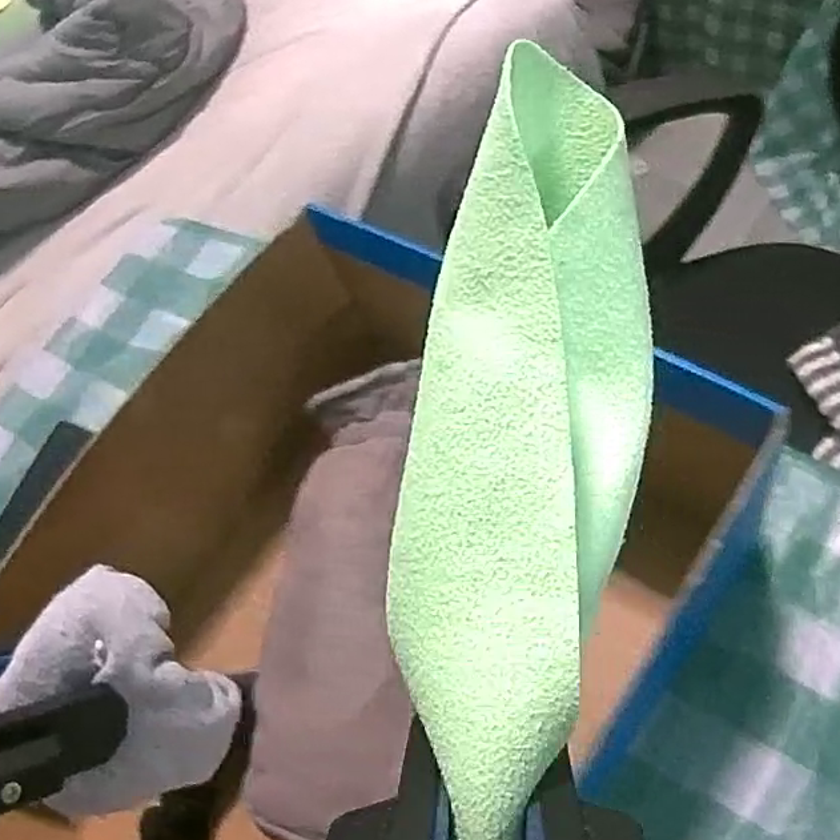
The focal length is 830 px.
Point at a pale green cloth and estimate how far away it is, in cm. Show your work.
Position in the image: (526, 450)
Edge pixels: (391, 542), (607, 578)
Size in pixels = √((607 − 391)² + (578 − 542)²) = 219 px
Actual size ≈ 2.9 cm
Depth = focal length × actual size / size in pixels = 830 × 2.9 / 219 = 11.0 cm
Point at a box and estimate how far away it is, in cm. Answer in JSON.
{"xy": [179, 498], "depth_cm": 36.6}
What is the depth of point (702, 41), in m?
1.306
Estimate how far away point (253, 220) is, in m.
0.902
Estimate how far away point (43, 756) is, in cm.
14.1
